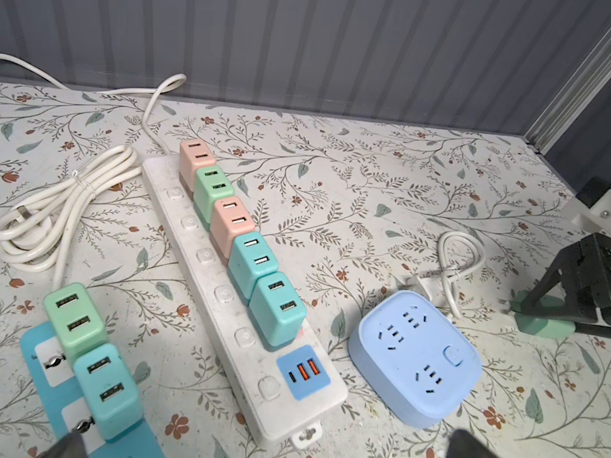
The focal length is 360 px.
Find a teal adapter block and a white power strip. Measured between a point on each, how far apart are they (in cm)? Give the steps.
Teal adapter block: pixel (277, 307), depth ≈ 26.3 cm
White power strip: pixel (281, 416), depth ≈ 26.1 cm
Difference in the image plane ≈ 7.4 cm
Depth difference = 26.3 - 26.1 = 0.2 cm
Straight-line distance = √(difference in the image plane² + depth difference²) = √(7.4² + 0.2²) = 7.4 cm
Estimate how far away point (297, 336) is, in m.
0.303
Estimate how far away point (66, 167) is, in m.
0.413
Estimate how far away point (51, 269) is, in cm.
33.0
